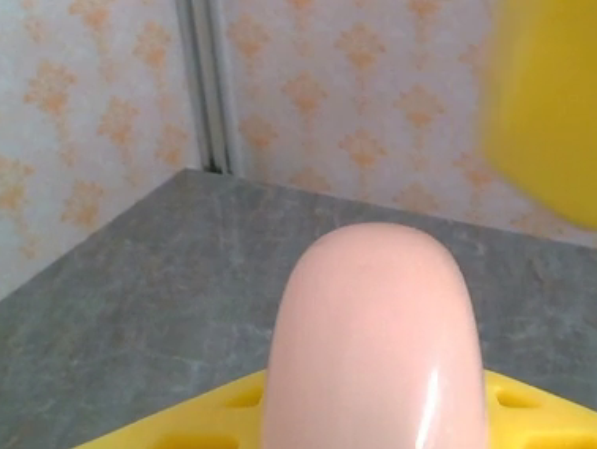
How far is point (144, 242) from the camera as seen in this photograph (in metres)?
0.654

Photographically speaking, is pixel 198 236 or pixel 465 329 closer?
pixel 465 329

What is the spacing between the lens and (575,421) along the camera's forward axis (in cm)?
6.9

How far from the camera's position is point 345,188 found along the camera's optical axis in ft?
2.532

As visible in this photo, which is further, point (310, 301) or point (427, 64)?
point (427, 64)

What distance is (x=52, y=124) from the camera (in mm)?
604

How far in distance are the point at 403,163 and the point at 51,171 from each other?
370 millimetres

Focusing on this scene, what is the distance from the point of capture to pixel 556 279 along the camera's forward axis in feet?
1.816

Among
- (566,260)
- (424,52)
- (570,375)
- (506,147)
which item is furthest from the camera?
(424,52)

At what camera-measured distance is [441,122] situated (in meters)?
0.666

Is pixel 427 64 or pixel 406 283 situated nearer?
pixel 406 283

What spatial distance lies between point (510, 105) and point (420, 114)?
64.4cm

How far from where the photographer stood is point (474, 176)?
0.681 metres

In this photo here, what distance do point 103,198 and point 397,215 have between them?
0.313 meters

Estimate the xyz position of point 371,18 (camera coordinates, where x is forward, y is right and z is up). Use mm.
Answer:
(640, 78, 219)

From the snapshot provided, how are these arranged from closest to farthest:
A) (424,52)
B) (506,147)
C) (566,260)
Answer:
(506,147) < (566,260) < (424,52)

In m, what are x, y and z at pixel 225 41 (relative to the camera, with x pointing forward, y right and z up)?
(0.738, -0.086, 0.217)

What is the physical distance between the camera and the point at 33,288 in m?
0.604

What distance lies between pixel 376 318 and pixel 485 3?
0.591 meters

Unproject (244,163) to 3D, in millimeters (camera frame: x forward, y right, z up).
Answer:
(825, -70, 81)

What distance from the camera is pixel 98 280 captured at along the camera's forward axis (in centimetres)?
60.8

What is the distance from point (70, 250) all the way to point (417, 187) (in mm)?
380

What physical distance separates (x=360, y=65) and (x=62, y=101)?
0.305 m
